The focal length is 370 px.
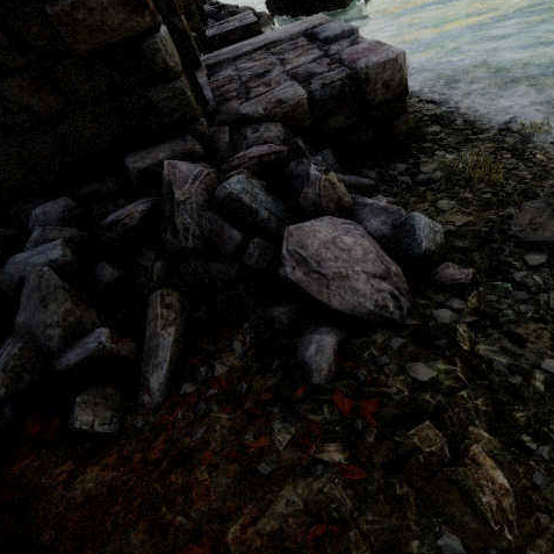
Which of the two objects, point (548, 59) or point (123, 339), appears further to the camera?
point (548, 59)

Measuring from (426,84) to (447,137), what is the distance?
3.26 m

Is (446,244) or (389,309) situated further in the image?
(446,244)

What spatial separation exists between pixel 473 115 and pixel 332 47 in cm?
247

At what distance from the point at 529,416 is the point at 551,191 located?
241 cm

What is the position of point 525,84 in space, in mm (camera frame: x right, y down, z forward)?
(4513, -3502, 6227)

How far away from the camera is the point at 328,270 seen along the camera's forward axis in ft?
7.87

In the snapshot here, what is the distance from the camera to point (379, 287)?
7.70 feet

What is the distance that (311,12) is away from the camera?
23.5 metres

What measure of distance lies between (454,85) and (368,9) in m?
15.7

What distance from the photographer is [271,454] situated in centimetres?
184

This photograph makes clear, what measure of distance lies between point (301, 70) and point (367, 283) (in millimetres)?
3469

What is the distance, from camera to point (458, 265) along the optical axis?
2.52 metres

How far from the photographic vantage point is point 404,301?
237 cm

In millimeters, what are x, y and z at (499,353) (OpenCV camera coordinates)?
(1308, 446, 2080)

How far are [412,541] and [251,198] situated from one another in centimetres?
237

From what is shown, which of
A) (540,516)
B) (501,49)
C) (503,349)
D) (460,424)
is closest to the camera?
(540,516)

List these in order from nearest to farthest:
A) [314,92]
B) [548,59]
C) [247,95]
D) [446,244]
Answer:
1. [446,244]
2. [314,92]
3. [247,95]
4. [548,59]

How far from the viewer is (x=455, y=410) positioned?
1.86 metres

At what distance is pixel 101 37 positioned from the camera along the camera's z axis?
120 inches

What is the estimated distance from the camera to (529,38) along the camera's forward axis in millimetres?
8961

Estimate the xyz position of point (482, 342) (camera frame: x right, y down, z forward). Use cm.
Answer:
(125, 39, 216)

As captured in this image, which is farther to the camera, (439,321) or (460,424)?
(439,321)
